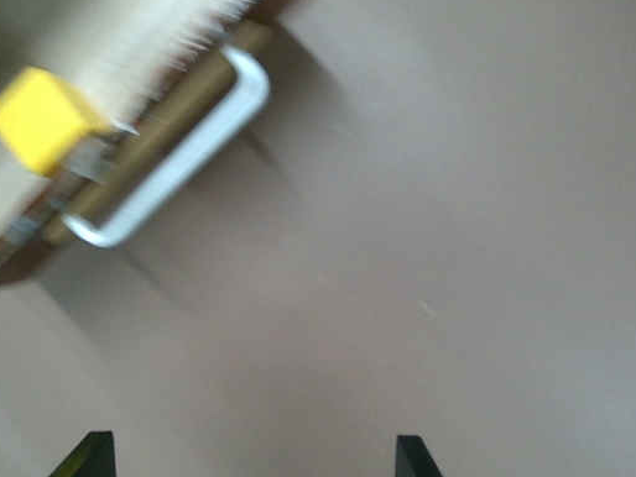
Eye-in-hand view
Operator: Would the gripper still be short of the handle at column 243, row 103 after advancing 7 centimetres in the direction it points? Yes or no?
Robot: Yes.
Operator: side-to-side offset of the handle from fingertips
Robot: 2.0 centimetres to the left.
Operator: distance gripper fingertips→the drawer at column 152, row 45?
Robot: 29.9 centimetres.
